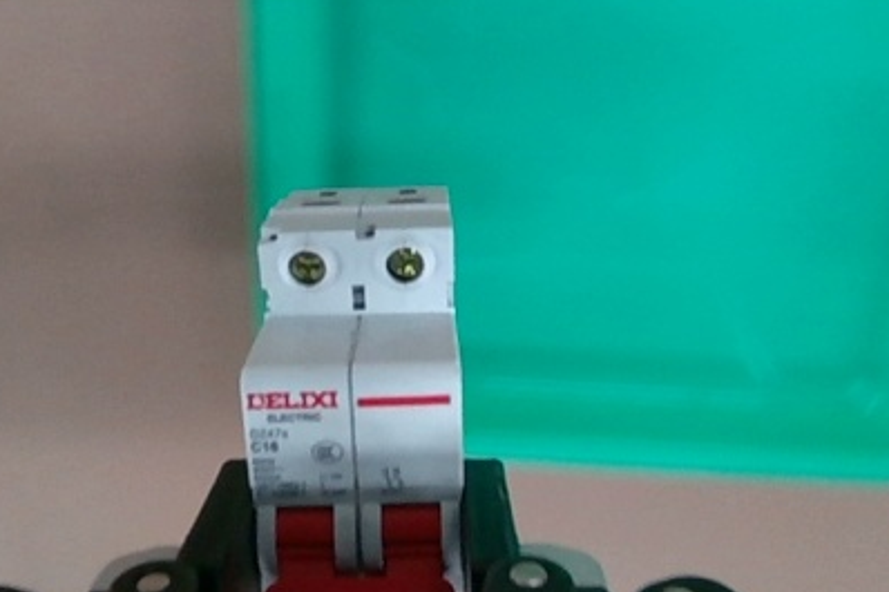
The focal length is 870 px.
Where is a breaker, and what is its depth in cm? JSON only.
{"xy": [351, 385], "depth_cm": 14.0}
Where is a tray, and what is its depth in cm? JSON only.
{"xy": [742, 146], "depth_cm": 37.7}
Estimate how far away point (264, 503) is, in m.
0.144
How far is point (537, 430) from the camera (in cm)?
41.8
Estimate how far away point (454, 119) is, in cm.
38.1
